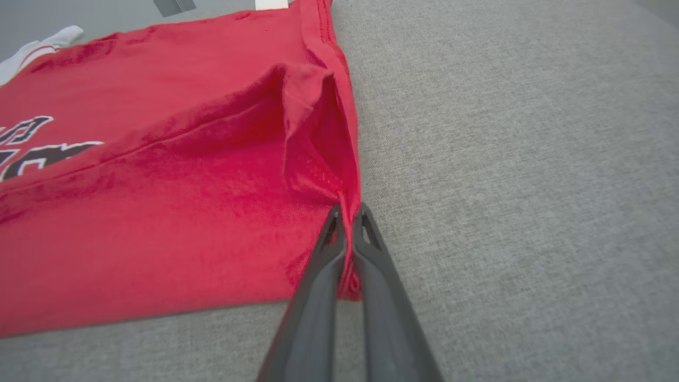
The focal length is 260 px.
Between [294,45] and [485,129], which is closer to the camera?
[485,129]

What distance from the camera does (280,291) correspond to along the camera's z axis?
0.100 meters

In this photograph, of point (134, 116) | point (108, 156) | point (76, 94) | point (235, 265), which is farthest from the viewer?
point (76, 94)

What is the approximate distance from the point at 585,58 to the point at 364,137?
0.153m

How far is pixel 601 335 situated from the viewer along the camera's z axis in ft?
0.280

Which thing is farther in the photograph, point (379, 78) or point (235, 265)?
point (379, 78)

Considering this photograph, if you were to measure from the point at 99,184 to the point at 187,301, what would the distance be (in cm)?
8.3

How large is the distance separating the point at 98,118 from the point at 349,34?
0.178 meters

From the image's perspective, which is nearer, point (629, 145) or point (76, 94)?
point (629, 145)

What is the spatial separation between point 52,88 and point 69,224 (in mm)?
149

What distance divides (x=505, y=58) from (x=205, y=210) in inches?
7.61

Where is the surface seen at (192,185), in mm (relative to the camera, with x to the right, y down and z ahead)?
(-72, -2, 127)

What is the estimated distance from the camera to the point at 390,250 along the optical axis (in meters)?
0.106

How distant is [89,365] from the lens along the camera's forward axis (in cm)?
9.5

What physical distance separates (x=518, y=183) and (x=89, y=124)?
0.808 feet

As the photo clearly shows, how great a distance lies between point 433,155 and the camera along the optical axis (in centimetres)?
12.6

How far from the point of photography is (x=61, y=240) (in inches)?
4.58

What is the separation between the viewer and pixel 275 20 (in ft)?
0.677

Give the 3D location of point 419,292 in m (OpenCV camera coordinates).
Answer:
(0.030, 0.038, 0.097)

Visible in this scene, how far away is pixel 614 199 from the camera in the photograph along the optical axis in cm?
10.8

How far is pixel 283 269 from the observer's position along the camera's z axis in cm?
10.4

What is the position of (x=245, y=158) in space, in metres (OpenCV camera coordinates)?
(-0.047, -0.016, 0.132)

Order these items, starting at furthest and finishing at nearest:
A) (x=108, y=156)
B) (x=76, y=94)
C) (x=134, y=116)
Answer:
(x=76, y=94)
(x=134, y=116)
(x=108, y=156)
